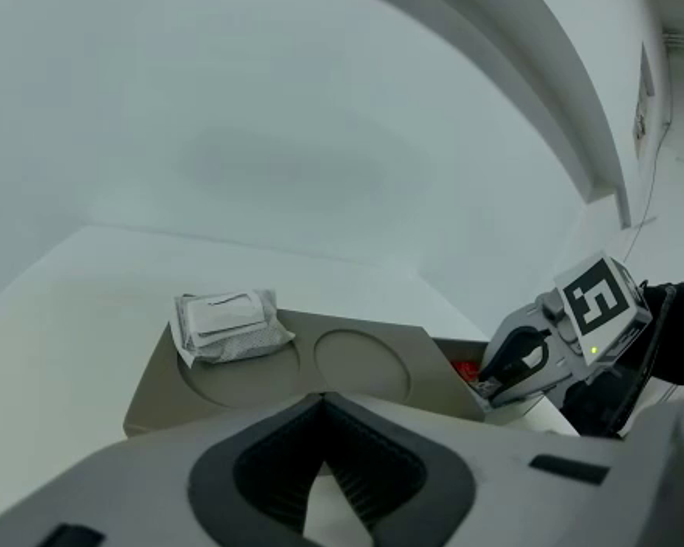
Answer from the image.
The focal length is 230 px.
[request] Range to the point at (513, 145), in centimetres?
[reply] It's 57.6 cm away.
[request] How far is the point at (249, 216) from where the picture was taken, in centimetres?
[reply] I'd say 42.9 cm.
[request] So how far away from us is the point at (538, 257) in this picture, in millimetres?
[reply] Roughly 713 mm from the viewpoint.
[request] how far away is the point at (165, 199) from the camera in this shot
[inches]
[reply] The point at (165, 199) sits about 13.9 in away.
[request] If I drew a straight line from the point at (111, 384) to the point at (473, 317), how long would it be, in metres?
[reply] Just about 0.948 m.
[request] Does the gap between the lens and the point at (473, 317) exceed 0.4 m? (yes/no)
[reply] Yes
